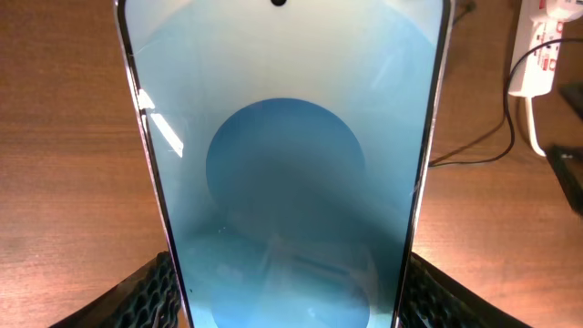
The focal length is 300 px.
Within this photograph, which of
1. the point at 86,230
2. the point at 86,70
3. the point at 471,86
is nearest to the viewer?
the point at 86,70

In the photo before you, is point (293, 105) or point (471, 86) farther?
point (471, 86)

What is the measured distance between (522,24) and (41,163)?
671mm

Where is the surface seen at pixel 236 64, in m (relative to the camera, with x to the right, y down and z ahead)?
(-0.013, -0.023, 0.068)

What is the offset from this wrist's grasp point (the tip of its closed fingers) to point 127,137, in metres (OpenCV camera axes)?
(-0.193, -0.066, 0.251)

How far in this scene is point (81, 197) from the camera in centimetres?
34.5

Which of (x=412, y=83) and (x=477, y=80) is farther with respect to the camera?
(x=477, y=80)

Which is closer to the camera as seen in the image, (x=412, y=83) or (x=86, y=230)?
(x=412, y=83)

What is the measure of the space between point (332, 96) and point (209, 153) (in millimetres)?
34

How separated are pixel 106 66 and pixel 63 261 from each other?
0.237 m

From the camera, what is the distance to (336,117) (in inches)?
2.84

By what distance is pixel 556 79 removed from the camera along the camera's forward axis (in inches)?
18.95

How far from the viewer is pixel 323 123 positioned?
73 millimetres

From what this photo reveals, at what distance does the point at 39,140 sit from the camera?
32.6cm

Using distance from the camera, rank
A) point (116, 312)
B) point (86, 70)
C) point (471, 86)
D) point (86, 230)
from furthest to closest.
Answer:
point (471, 86) → point (86, 230) → point (86, 70) → point (116, 312)

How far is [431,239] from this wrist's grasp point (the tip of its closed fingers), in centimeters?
44.7

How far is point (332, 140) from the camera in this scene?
7.4 centimetres

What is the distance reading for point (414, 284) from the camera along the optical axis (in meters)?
0.083

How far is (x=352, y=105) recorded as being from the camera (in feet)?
0.234

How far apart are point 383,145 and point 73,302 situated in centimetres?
44.6

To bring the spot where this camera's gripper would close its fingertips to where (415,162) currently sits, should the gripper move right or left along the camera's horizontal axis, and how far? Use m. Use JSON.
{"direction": "right", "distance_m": 0.033}

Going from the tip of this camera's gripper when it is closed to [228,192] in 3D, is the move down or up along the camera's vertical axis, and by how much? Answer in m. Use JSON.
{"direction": "up", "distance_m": 0.026}

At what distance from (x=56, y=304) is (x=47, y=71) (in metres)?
0.276

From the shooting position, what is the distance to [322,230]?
0.083 meters

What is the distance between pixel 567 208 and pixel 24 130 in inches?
32.86

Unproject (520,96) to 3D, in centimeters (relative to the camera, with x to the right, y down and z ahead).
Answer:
(36.3, -10.9, 46.6)

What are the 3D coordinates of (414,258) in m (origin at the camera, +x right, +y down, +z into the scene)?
(0.036, 0.027, 0.086)
